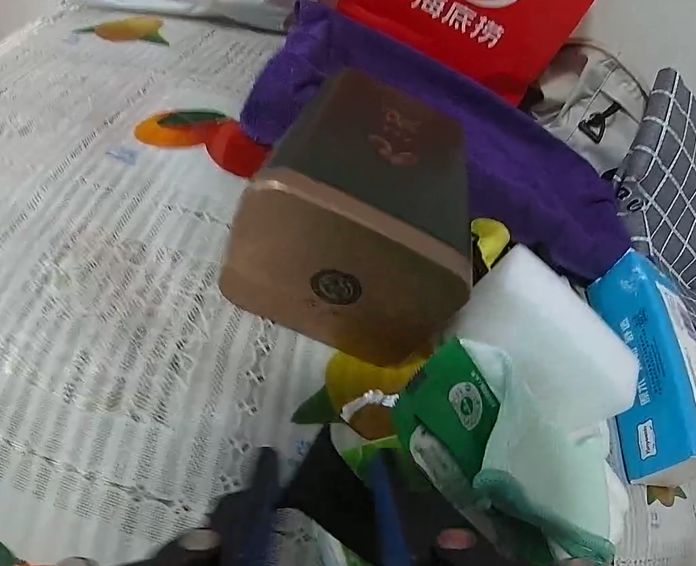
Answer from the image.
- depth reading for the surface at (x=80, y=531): 8.9 centimeters
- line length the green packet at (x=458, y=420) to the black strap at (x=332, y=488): 4.3 centimeters
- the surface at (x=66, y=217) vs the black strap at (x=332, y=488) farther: the surface at (x=66, y=217)
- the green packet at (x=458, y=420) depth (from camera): 11.8 centimeters
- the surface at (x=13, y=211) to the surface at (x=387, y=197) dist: 16.1 centimeters
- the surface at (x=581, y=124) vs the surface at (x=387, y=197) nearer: the surface at (x=387, y=197)
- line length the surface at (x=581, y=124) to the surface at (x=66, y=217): 50.9 centimeters
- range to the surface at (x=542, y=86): 42.4 centimeters
